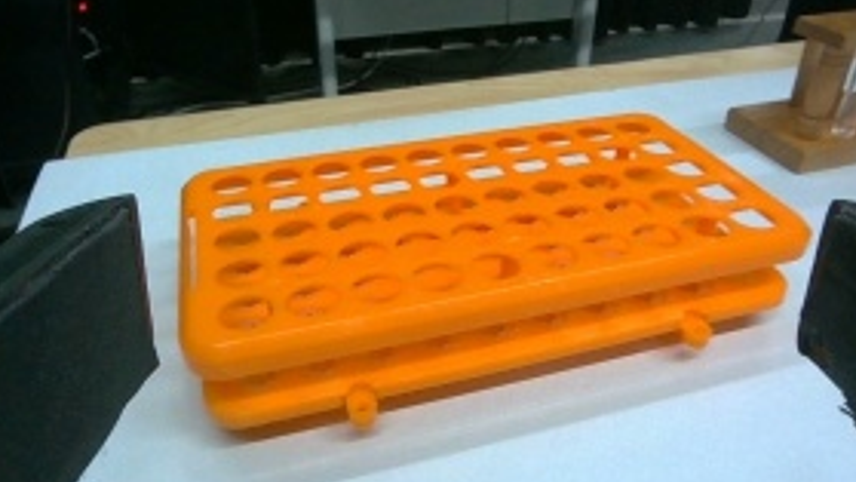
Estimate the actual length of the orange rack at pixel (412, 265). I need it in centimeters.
23.9 centimeters.
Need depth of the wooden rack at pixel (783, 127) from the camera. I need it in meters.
0.417 meters.
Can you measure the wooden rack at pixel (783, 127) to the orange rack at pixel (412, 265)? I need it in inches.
11.7 inches.
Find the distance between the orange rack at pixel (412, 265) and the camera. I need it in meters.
0.247 meters.
